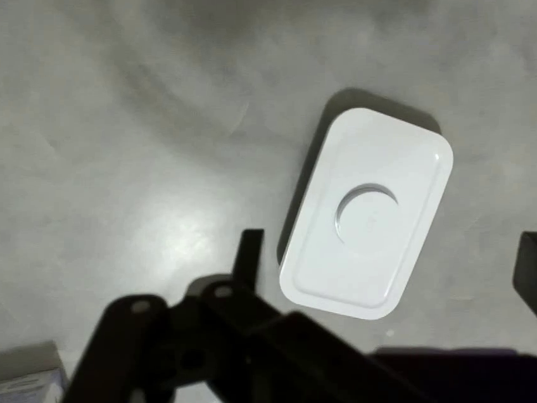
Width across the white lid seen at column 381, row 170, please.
10.5 centimeters

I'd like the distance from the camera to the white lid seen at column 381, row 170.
35.5 centimeters

